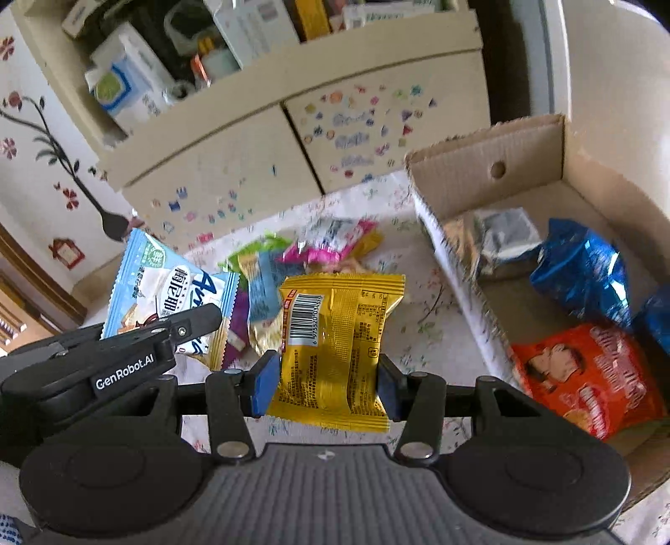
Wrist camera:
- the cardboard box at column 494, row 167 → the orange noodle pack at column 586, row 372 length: 8.1 inches.
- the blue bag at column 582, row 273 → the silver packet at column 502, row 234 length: 3.0 inches.
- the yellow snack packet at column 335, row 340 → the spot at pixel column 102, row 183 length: 42.1 inches.
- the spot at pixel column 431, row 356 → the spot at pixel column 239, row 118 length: 13.1 inches.
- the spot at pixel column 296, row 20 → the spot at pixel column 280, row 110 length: 4.9 inches.
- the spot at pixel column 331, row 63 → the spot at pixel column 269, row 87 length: 3.0 inches.
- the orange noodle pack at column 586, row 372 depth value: 5.1 inches.
